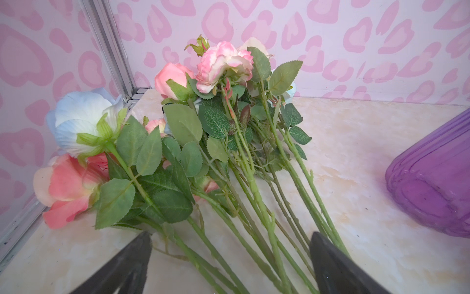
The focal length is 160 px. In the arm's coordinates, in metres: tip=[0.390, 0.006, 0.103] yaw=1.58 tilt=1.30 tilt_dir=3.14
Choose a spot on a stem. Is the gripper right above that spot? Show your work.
Stem: at (214, 252)
Where the gripper would land: (225, 277)
Gap right in the image ≈ -0.012 m
Gap up in the image ≈ 0.017 m
Image right, in the arm's axes = (cos(yaw), sin(yaw)) = (cos(1.58), sin(1.58)) = (-0.009, 1.000)
Image up, in the arm's axes = (-sin(yaw), cos(yaw)) = (-1.000, -0.009)
Move = gap right × image right + gap up × image up = -0.012 × (-0.009, 1.000) + 0.017 × (-1.000, -0.009) = (-0.017, -0.012) m
Target = tip + move = (0.390, 0.006) + (-0.017, -0.012) = (0.373, -0.006) m
Length of the move = √((-0.017)² + (-0.012)²) = 0.021 m
Lined up (within 0.02 m)? 0.021 ≥ 0.02, so no
